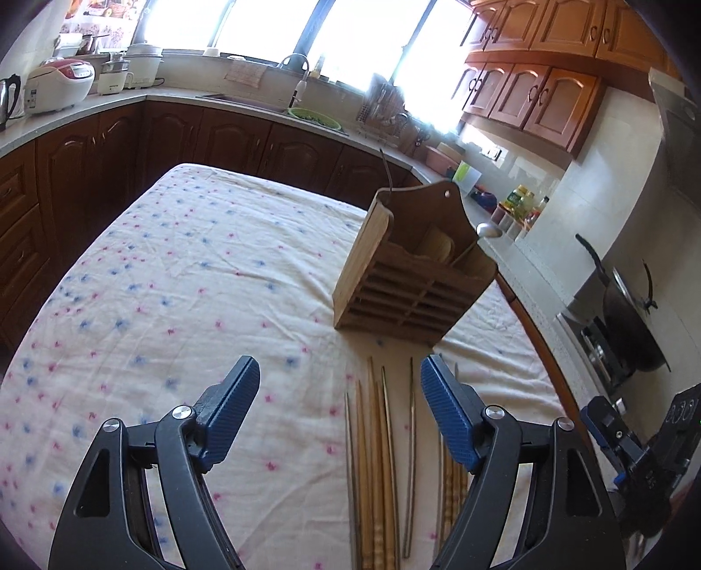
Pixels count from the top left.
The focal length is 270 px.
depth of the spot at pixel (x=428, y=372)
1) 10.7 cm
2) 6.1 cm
1
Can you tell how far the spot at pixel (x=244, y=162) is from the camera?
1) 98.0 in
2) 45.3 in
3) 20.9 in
2
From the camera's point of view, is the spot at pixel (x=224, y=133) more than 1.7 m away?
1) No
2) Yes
1
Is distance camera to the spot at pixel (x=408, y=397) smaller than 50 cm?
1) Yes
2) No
1
